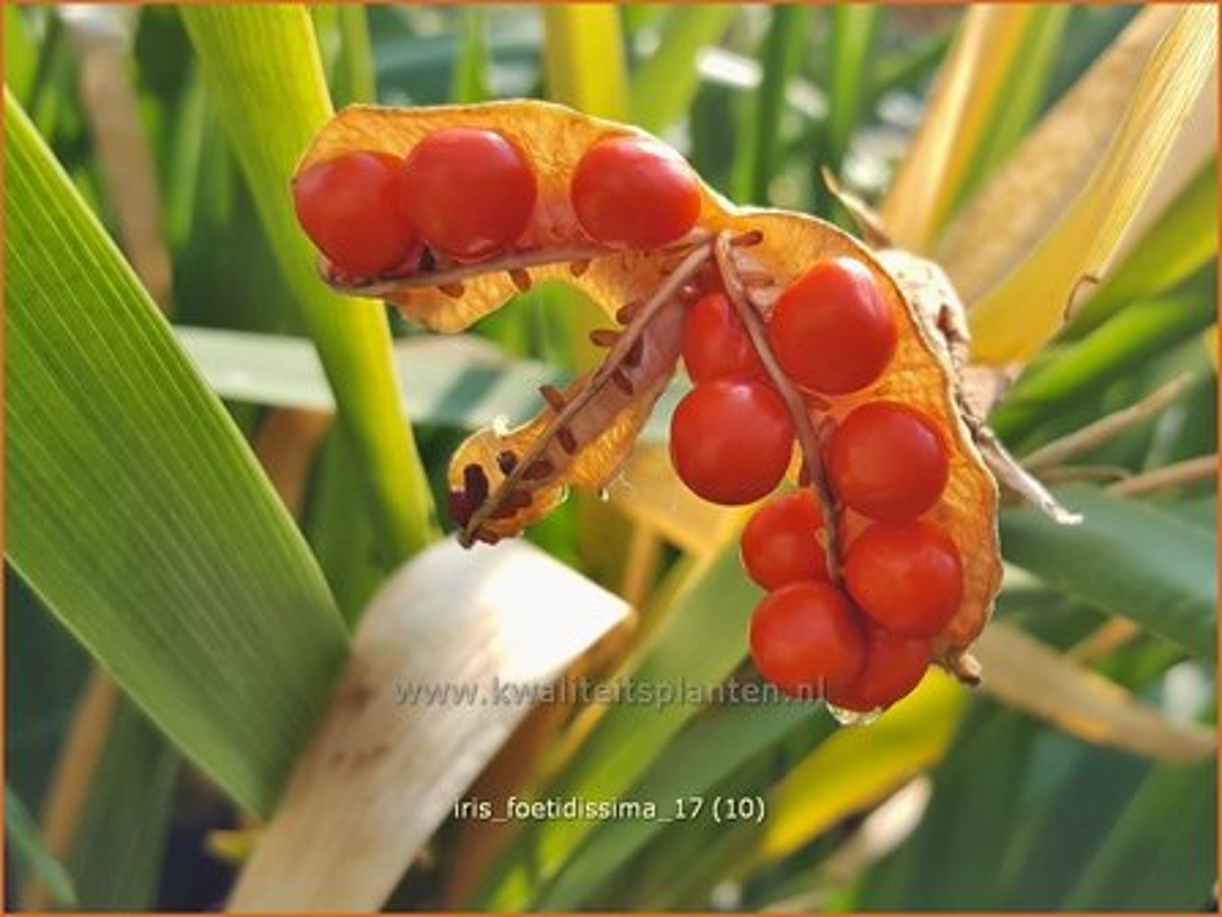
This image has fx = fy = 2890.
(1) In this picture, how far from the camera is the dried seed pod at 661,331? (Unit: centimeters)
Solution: 17.4 centimeters
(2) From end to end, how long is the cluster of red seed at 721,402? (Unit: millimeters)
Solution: 41 millimeters
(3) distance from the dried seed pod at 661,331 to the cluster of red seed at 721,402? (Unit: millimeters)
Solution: 10 millimeters
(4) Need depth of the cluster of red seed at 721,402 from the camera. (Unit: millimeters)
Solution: 165 millimeters
